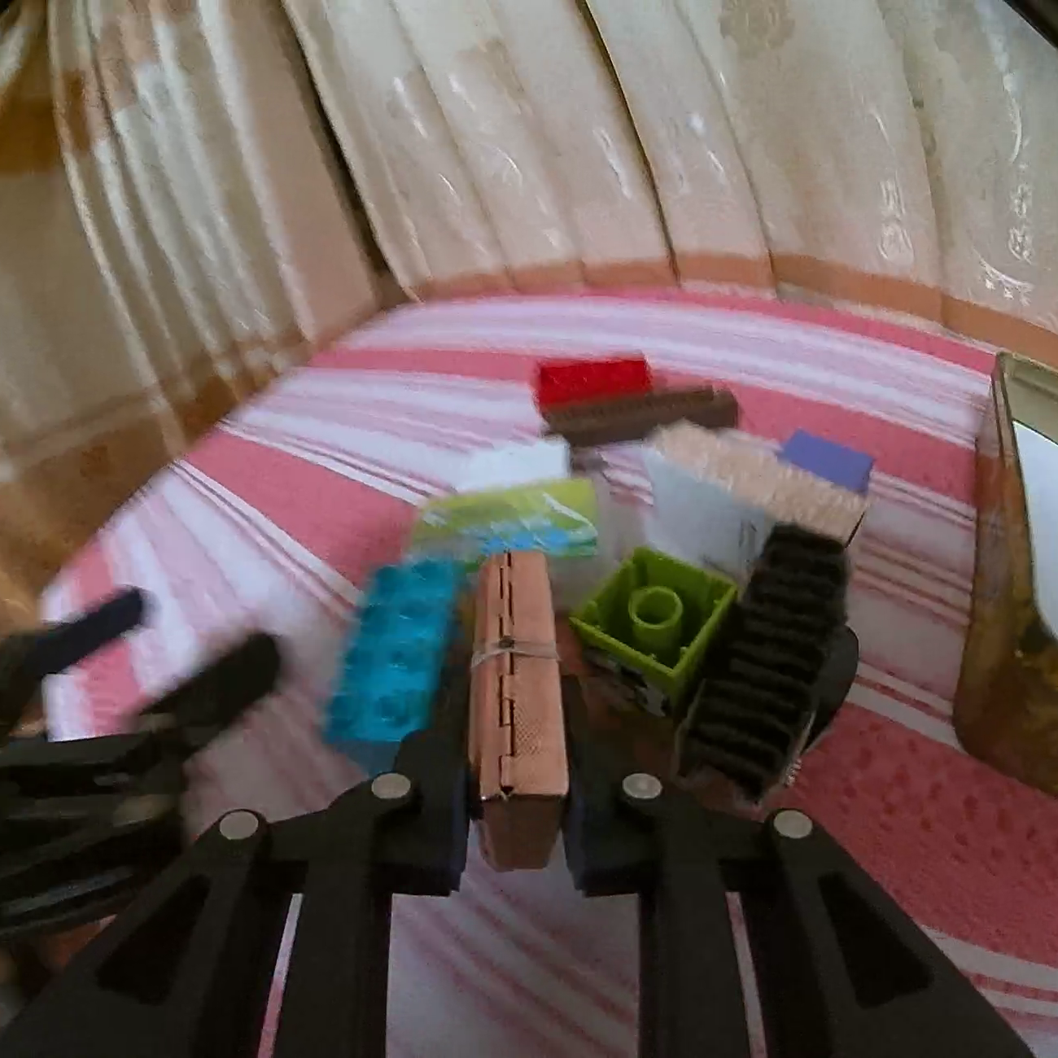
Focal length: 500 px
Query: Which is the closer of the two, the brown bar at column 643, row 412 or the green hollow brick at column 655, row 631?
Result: the green hollow brick
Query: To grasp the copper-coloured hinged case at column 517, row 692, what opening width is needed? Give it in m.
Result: around 0.018 m
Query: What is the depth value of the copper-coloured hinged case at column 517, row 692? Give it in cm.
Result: around 9.5 cm
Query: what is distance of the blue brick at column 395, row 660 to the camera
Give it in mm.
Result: around 133 mm
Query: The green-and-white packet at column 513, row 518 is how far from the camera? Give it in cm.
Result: around 18.2 cm
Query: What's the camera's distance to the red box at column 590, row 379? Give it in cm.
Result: around 25.2 cm
